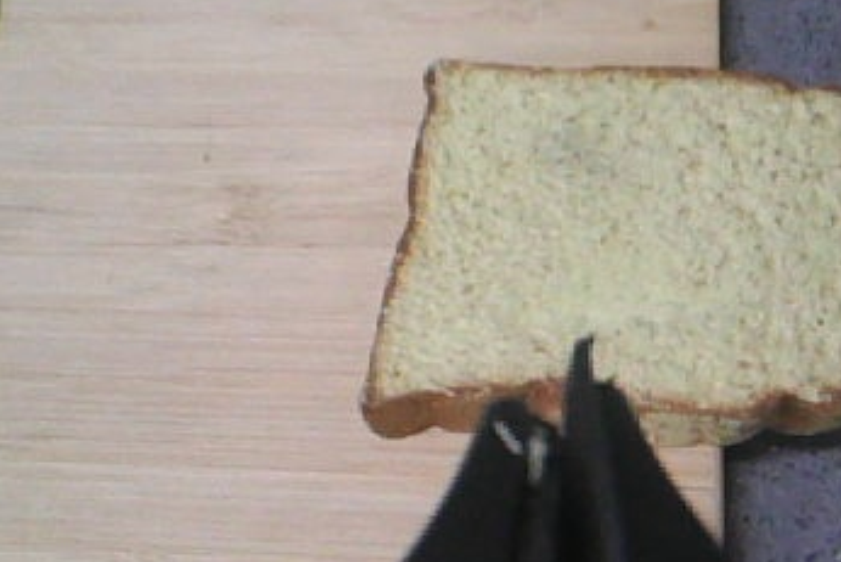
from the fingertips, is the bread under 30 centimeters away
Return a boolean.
true
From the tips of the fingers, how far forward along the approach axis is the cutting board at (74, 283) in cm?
21.4 centimeters
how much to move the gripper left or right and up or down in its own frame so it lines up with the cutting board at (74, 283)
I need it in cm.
left by 13.8 centimeters; down by 8.5 centimeters
